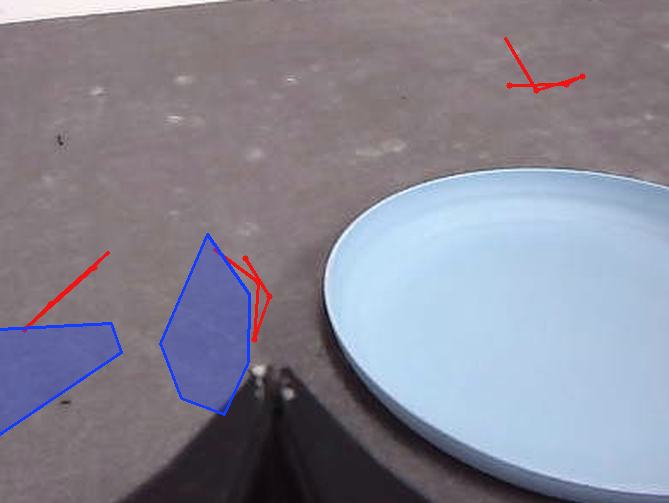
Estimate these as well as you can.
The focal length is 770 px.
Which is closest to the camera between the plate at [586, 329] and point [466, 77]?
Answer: the plate at [586, 329]
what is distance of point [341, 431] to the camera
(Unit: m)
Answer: 0.106 metres
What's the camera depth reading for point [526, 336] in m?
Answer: 0.322 metres
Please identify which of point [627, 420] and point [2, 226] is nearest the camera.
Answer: point [627, 420]
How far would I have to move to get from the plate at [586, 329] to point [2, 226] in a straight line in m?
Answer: 0.288 metres
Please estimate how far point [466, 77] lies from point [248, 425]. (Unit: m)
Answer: 0.512 metres
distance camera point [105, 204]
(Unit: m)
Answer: 0.418 metres
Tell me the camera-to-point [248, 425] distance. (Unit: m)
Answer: 0.107 metres
